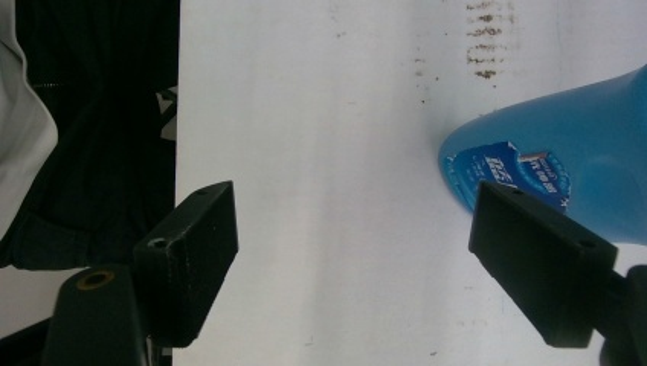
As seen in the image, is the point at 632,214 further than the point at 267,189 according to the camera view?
No

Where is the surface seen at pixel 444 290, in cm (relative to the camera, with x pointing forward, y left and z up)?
(25.5, -9.4, -8.3)

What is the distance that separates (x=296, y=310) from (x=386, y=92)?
18.0cm

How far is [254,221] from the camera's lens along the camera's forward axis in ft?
0.815

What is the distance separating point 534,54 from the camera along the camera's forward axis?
0.265 meters

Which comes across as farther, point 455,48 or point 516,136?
point 455,48

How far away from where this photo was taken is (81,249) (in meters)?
0.346

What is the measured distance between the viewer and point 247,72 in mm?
252

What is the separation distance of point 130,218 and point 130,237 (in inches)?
0.78

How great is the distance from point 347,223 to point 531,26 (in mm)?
217

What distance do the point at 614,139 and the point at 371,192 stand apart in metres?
0.155

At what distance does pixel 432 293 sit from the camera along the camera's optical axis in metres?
0.254

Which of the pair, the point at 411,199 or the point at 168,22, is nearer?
the point at 411,199

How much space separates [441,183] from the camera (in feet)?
0.844

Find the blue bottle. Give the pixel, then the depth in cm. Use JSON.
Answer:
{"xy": [580, 174], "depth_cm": 13.3}

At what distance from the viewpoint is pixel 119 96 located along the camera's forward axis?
0.376 metres

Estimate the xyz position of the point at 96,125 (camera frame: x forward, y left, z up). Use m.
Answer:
(0.356, 0.244, 0.061)

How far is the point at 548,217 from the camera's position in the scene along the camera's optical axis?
7.6 cm
